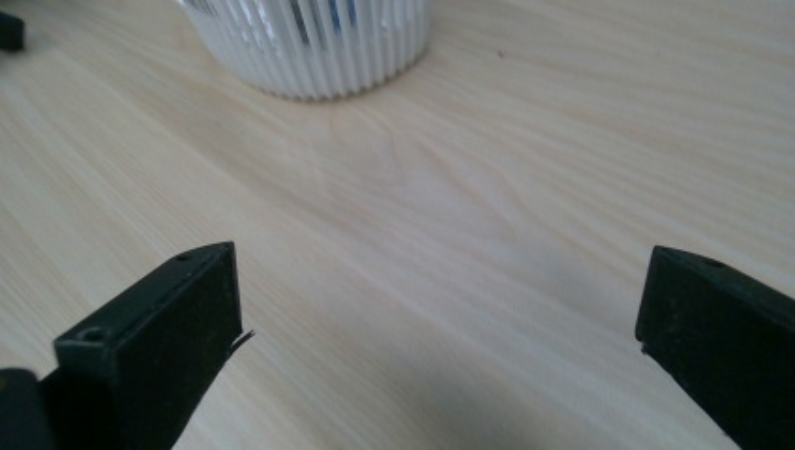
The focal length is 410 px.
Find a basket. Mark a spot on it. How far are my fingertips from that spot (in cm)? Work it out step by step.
Where the fingertips would meet: at (429, 248), depth: about 11.2 cm
Basket: at (321, 45), depth: about 19.2 cm
Ahead = object depth - fingertip depth = 19.2 - 11.2 = 8.0 cm
Right of the fingertips: about -4.4 cm
Down from the fingertips: about -9.1 cm
Straight-line distance = sqrt(ahead^2 + right^2 + down^2) = sqrt(8.0^2 + (-4.4)^2 + (-9.1)^2) = 12.9 cm
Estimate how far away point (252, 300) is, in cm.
16.7
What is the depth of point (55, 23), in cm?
28.7
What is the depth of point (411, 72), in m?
0.23
